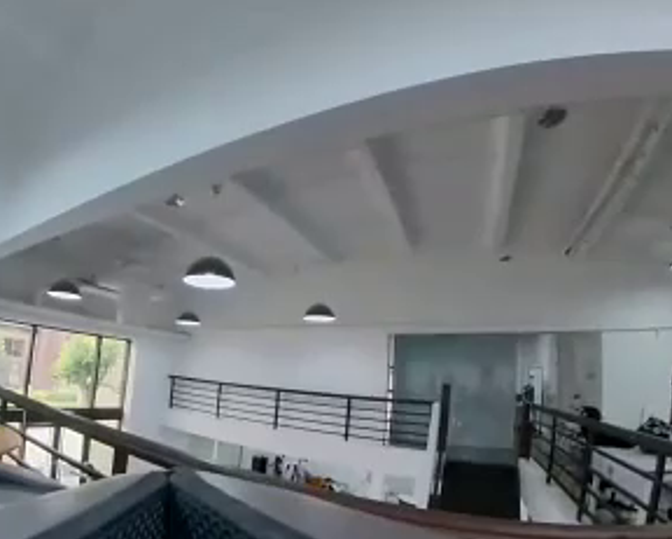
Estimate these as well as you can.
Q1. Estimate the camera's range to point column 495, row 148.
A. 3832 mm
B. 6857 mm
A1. A

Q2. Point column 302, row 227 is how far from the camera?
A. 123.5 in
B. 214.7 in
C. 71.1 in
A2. B

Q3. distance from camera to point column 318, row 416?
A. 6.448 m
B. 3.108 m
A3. A

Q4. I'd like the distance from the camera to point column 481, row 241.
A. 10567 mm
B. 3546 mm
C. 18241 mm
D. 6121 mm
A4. D

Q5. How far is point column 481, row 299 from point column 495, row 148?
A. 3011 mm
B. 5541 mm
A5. A

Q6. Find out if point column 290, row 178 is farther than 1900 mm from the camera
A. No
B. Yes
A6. B

